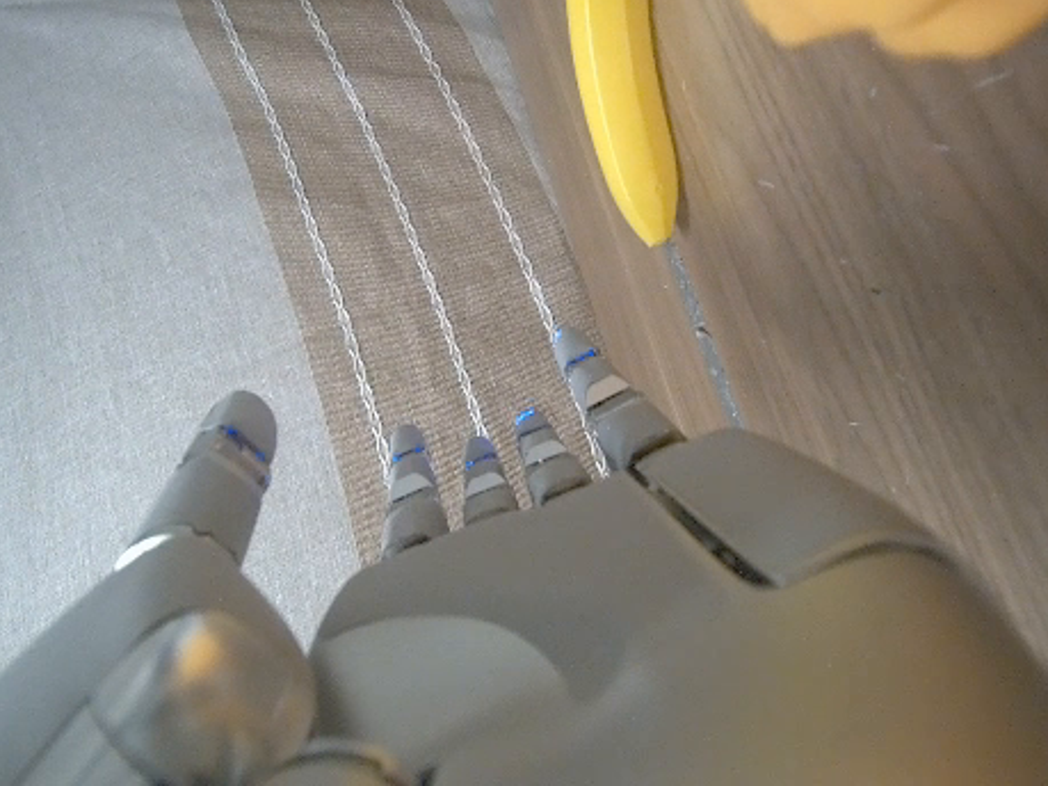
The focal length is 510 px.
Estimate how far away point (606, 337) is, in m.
0.518
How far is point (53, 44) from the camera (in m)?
0.746
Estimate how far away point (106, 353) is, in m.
0.614
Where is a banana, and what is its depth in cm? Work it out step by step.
Pixel: (608, 5)
Endpoints: (584, 108), (661, 97)
Span in the image = sqrt((661 - 584)**2 + (108 - 97)**2) = 78 px
Physical span ~ 3.4 cm
Depth = focal length * physical span / span in the image = 510 * 3.4 / 78 = 22.2 cm
